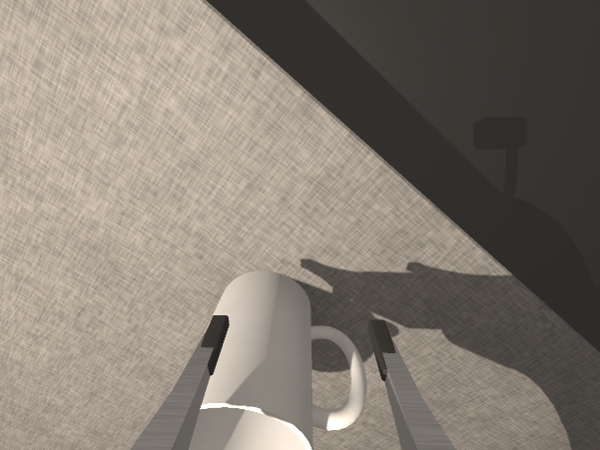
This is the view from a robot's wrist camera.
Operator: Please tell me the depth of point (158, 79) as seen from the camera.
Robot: 171 millimetres
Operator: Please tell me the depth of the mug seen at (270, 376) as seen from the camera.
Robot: 141 millimetres
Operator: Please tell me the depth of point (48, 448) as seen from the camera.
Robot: 340 millimetres
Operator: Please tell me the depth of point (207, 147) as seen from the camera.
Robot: 187 millimetres
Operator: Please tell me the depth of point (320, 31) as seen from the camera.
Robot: 895 millimetres
